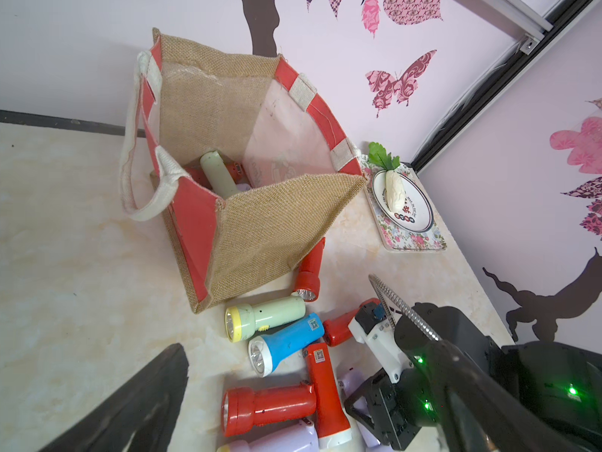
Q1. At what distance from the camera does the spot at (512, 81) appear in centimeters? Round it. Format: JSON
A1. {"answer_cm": 66}

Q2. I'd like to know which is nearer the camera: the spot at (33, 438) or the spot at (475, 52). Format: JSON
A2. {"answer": "spot at (33, 438)"}

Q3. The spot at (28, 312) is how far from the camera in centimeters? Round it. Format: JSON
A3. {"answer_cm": 30}

